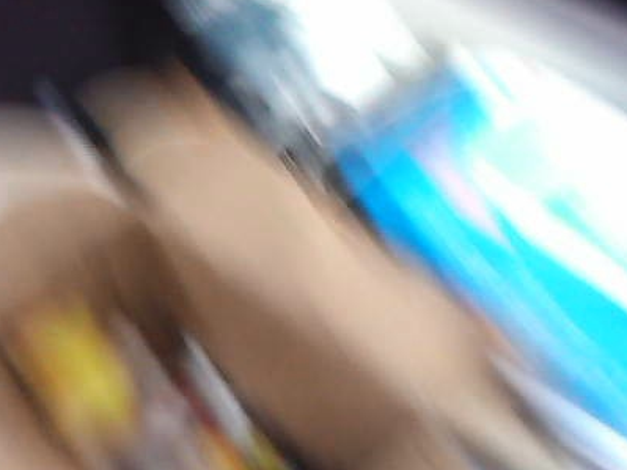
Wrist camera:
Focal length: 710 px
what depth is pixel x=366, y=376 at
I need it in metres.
0.274m.
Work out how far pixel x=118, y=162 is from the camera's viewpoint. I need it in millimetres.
Approximately 328mm.
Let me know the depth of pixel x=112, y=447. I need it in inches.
The depth is 12.6in.
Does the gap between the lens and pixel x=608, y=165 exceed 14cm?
yes
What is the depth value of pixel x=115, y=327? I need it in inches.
Its depth is about 14.2in.
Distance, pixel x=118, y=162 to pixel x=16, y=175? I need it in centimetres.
Close to 4.3cm.
